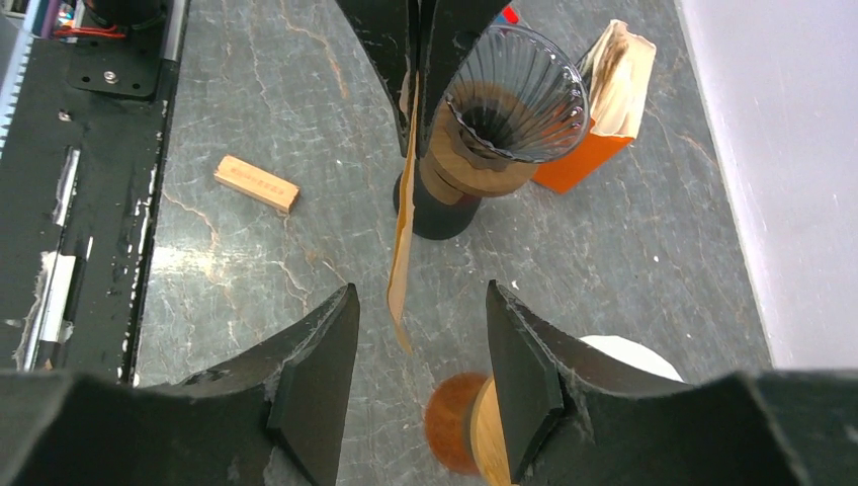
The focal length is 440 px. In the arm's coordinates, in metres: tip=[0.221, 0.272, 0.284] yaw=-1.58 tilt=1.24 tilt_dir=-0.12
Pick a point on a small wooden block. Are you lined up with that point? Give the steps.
Small wooden block: at (240, 176)
Going straight down, the gripper lands at: (335, 358)
Offset right in the image ≈ -0.100 m
Offset up in the image ≈ 0.161 m
Image right, in the arm's axes = (cos(yaw), sin(yaw)) = (cos(-1.58), sin(-1.58)) = (-0.009, -1.000)
Image up, in the arm's axes = (-sin(yaw), cos(yaw)) = (1.000, -0.009)
Move = offset right · image right + offset up · image up = -0.100 · (-0.009, -1.000) + 0.161 · (1.000, -0.009) = (0.162, 0.099) m
Target = tip + move = (0.221, 0.272) + (0.162, 0.099) = (0.383, 0.371) m
Distance to move = √(0.162² + 0.099²) = 0.190 m
Lined up (within 0.02 m)? 0.190 ≥ 0.02, so no
